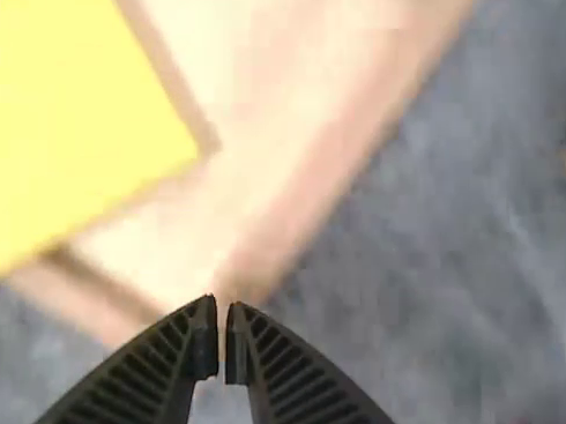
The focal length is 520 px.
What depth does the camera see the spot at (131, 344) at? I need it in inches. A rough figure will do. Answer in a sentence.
From the viewpoint of this photo, the spot at (131, 344) is 4 in away.
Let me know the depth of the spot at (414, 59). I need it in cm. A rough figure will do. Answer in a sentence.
The range from the camera to the spot at (414, 59) is 12 cm.
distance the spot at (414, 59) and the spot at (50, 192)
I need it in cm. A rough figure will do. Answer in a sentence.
The real-world distance between the spot at (414, 59) and the spot at (50, 192) is approximately 9 cm.
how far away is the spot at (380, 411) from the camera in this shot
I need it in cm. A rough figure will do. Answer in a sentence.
The range from the camera to the spot at (380, 411) is 9 cm.
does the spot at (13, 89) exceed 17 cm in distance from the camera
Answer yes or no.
No
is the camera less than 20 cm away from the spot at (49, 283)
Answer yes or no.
Yes
